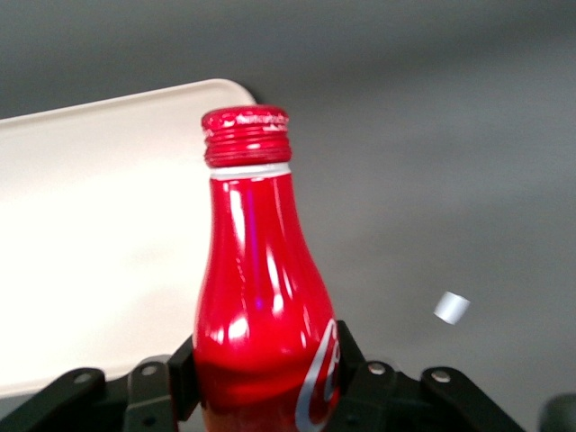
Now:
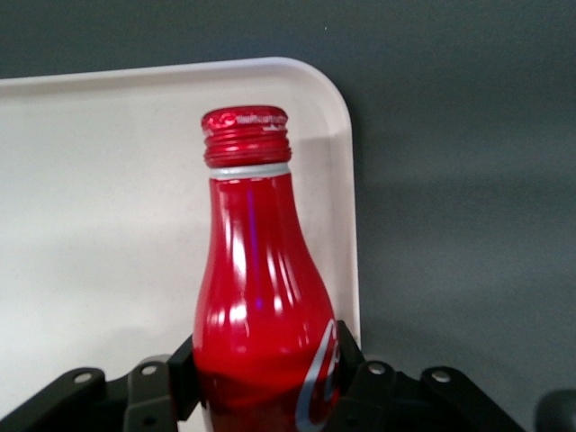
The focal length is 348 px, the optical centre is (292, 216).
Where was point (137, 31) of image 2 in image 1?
[136, 67]
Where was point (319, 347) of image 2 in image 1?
moved
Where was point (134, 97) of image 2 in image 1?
[140, 106]
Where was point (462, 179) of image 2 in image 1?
[329, 132]
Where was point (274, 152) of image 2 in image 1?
moved
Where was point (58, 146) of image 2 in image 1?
[100, 138]
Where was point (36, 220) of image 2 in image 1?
[93, 183]
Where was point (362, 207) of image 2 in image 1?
hidden
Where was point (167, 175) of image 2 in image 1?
[165, 149]
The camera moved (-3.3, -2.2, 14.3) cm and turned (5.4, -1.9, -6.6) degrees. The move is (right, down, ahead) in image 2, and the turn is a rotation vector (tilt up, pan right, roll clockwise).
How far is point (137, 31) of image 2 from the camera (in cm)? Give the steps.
Same point in image 1: (136, 67)
Lens distortion: small
With the camera's turn undone = (136, 67) rotated by (-5.4, 1.9, 6.6) degrees = (170, 91)
Shift in y = 91 − 31 = 60 px
Pixels from centre = 91 − 216 = -125 px
Depth = (focal length × move down − pixels from centre × move ahead) / shift = (348 × (-2.2) − (-125) × 14.3) / 60 = (-765.6 − (-1787.5)) / 60 = 1021.9 / 60 = 17.0 cm
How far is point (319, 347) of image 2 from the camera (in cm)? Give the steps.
Same point in image 1: it moved, so can't triangulate
Depth ≈ 11.7 cm
